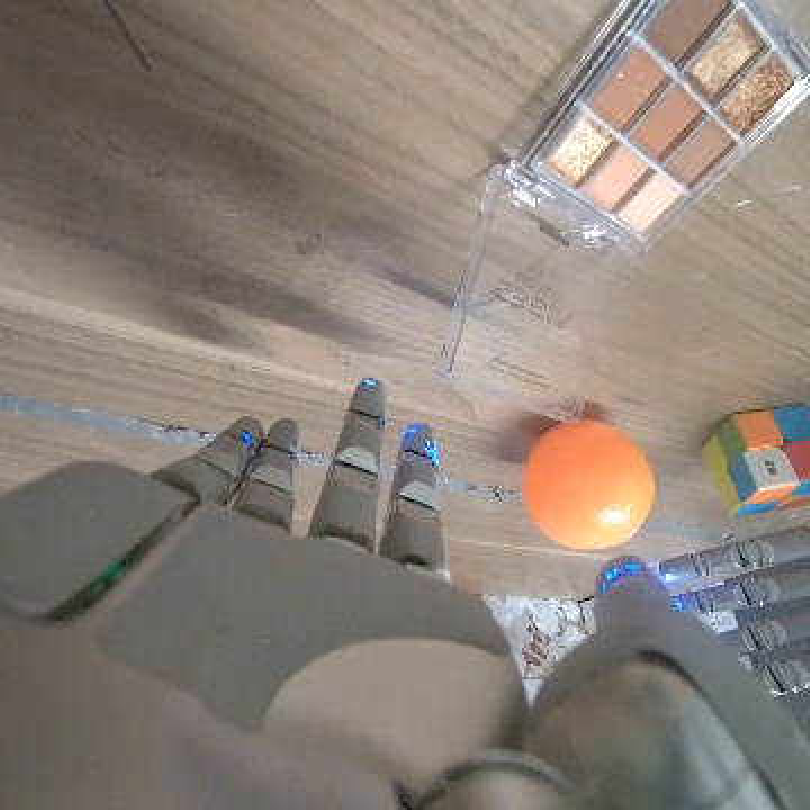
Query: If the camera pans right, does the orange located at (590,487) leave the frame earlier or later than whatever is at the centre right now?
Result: Later
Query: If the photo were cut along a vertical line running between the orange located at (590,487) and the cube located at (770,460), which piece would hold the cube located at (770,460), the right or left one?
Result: Right
